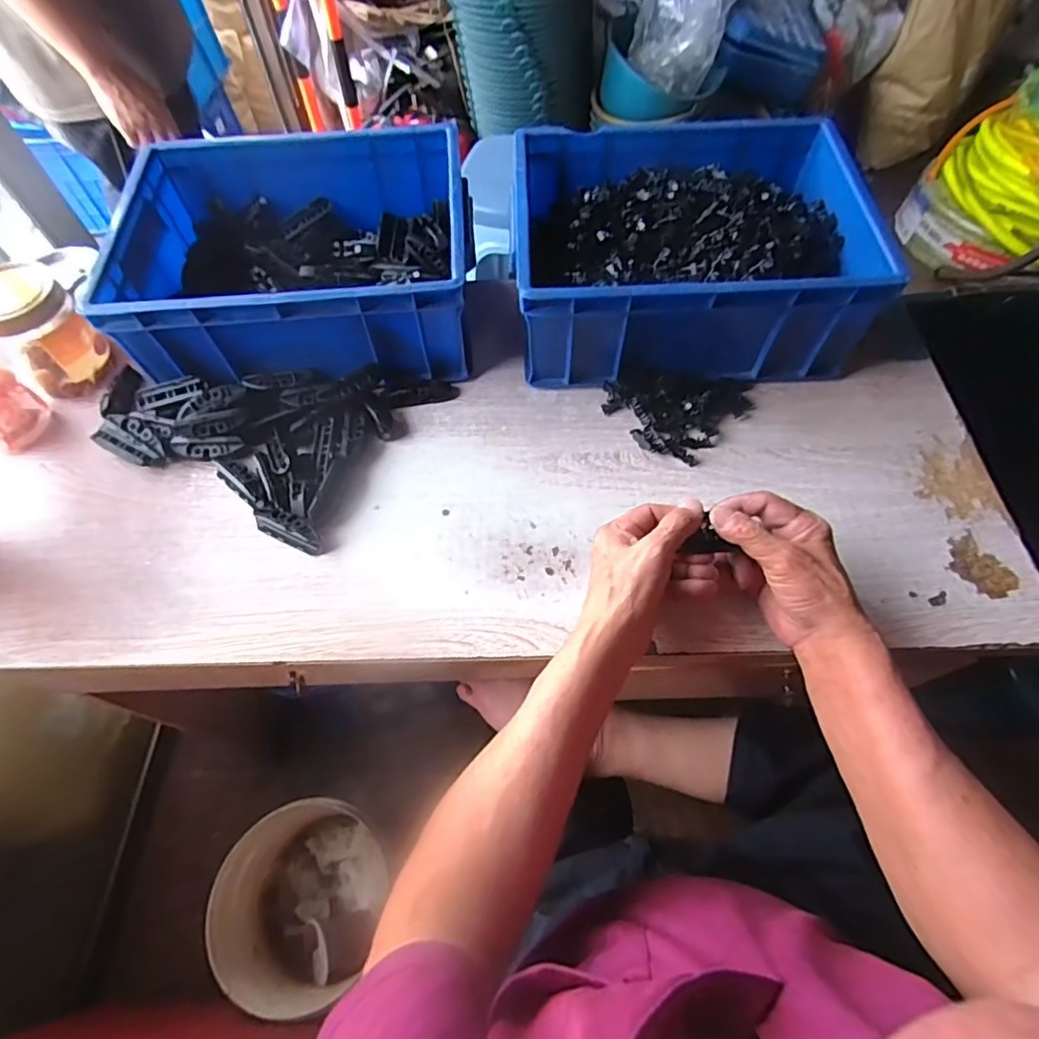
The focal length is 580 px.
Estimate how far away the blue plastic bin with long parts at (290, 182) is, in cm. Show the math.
Endpoints: (89, 278), (467, 276)
Real size ~ 40.7 cm
Apparent size = sqrt((467 - 89)**2 + (278 - 276)**2) = 378 px
Distance from the camera = focal length * real size / apparent size = 580 * 40.7 / 378 = 62.4 cm
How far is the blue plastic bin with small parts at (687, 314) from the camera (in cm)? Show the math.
Endpoints: (515, 272), (904, 254)
Real size ~ 41.5 cm
Apparent size = sqrt((904 - 515)**2 + (272 - 254)**2) = 389 px
Distance from the camera = focal length * real size / apparent size = 580 * 41.5 / 389 = 61.9 cm
